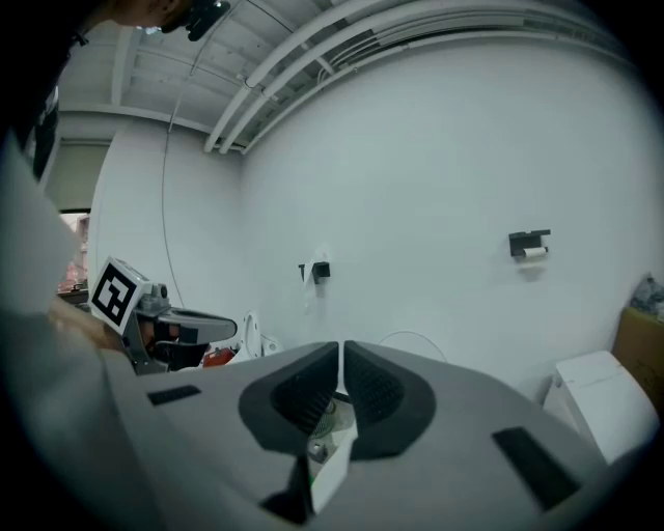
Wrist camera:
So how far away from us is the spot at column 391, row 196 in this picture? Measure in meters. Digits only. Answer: 0.764
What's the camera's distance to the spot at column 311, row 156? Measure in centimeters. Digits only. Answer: 103.3
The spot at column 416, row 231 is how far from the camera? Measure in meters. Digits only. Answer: 0.715
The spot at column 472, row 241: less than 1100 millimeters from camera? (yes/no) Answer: yes
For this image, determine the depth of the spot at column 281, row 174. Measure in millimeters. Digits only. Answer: 1222
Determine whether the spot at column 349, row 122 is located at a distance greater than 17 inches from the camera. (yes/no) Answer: yes
